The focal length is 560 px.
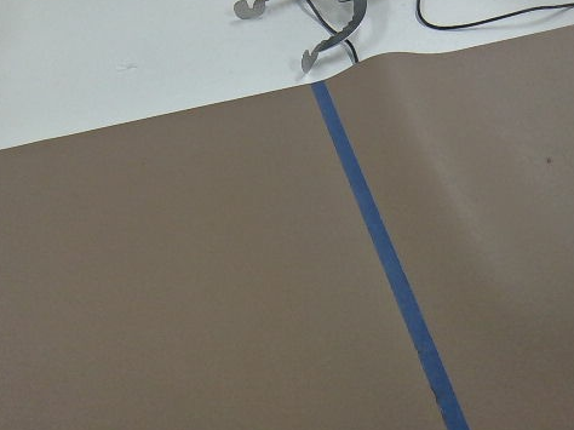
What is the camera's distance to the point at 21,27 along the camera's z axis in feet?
2.138

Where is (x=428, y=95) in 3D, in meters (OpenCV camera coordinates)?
(0.098, -0.084, 0.391)

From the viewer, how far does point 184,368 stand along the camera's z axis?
29.2cm

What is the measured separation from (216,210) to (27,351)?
5.09 inches

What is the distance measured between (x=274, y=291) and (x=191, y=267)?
0.169 feet

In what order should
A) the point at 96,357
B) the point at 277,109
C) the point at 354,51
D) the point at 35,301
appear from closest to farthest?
the point at 96,357
the point at 35,301
the point at 277,109
the point at 354,51

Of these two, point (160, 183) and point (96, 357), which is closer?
point (96, 357)

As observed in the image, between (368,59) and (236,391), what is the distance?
0.254 m

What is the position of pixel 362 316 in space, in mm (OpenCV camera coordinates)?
(41, 55, 298)

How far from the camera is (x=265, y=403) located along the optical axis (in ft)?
0.908

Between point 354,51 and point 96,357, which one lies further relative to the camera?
point 354,51

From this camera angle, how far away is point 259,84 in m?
0.566

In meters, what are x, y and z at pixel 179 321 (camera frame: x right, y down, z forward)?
(-0.058, 0.058, 0.309)

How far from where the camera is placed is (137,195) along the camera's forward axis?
362 mm

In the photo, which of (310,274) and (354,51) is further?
(354,51)

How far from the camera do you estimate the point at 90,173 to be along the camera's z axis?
37.7 centimetres

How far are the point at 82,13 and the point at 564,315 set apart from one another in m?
0.596

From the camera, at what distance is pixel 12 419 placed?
0.939 ft

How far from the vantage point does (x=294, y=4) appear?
2.094ft

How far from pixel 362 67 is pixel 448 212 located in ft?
0.448

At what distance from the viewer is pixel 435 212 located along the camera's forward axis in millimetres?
332

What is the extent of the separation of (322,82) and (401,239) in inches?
5.56

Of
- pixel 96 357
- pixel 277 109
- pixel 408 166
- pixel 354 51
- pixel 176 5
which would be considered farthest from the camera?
pixel 176 5
